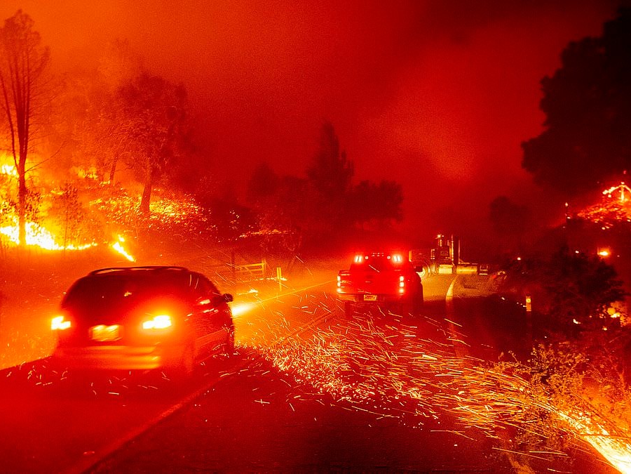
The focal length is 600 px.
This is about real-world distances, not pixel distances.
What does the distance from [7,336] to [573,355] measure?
16057 mm

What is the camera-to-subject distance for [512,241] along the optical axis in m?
61.0

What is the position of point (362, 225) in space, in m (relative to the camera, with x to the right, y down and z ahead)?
(6.10, -1.48, 79.57)

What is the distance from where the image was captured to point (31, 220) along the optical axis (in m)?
22.8

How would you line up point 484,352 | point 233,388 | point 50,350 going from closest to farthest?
point 233,388 → point 484,352 → point 50,350

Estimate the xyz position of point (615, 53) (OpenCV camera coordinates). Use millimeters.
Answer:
(12610, -7702, 26024)

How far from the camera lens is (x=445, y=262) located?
53.8m

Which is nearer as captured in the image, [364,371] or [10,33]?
[364,371]

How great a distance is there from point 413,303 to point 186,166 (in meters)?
21.3

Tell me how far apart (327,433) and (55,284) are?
19.4 meters

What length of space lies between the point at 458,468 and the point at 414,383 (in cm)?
365

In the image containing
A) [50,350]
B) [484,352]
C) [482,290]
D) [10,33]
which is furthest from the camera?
[482,290]

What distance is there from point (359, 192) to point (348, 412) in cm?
7060

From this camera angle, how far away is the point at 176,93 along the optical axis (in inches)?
1413

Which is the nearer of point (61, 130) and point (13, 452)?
point (13, 452)

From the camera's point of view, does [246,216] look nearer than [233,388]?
No

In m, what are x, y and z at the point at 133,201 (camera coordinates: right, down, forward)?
(-11.17, -2.15, 36.18)

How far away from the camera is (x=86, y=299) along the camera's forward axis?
28.8ft

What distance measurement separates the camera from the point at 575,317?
15.8m

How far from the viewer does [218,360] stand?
1087 centimetres

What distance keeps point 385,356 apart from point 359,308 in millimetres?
9124

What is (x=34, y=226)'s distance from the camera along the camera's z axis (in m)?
23.8

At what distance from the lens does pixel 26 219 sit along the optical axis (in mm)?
22482
